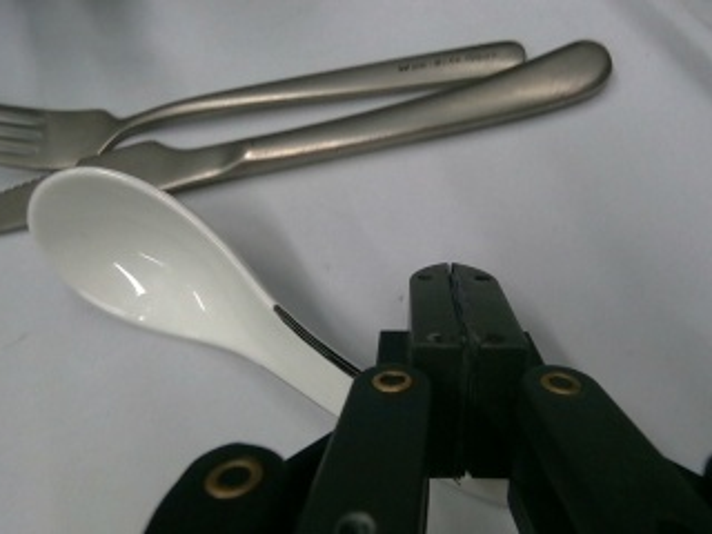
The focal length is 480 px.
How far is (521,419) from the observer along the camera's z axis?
68mm

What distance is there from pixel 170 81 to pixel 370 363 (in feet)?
0.41

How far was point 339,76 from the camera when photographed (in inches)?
5.78

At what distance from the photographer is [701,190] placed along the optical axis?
114 mm

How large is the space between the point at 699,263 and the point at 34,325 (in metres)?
0.18

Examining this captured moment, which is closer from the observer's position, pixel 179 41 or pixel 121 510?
pixel 121 510

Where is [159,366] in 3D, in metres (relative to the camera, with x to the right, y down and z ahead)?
(-0.050, 0.026, 0.129)

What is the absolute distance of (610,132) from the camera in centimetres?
12.5

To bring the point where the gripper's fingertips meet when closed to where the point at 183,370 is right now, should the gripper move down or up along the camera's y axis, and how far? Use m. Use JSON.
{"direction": "down", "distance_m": 0.018}

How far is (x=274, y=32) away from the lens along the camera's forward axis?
16.7 cm

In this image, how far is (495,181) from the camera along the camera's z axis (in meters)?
0.13

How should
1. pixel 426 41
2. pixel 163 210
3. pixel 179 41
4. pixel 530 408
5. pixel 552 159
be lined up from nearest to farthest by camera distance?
1. pixel 530 408
2. pixel 163 210
3. pixel 552 159
4. pixel 426 41
5. pixel 179 41

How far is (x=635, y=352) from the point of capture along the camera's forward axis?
0.341 ft

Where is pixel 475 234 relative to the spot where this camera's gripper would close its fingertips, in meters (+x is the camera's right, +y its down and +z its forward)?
(0.012, -0.017, 0.012)

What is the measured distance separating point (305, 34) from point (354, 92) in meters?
0.04

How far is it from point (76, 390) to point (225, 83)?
102 millimetres

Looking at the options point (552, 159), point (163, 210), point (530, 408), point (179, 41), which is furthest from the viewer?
point (179, 41)

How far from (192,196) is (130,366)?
51 mm

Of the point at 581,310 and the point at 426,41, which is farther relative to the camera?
the point at 426,41

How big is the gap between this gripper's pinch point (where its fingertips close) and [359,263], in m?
0.03

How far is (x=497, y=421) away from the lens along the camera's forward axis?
7.4 cm

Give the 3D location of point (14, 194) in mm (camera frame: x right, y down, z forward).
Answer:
(-106, -23, 159)

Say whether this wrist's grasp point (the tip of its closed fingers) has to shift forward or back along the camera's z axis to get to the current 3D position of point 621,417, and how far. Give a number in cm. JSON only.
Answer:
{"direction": "back", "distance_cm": 5.1}

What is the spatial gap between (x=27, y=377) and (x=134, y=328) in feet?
0.11

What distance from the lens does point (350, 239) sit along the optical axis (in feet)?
0.43

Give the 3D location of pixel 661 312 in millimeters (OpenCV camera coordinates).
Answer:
(71, 11, 106)

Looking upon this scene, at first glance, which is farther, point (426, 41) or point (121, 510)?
point (426, 41)
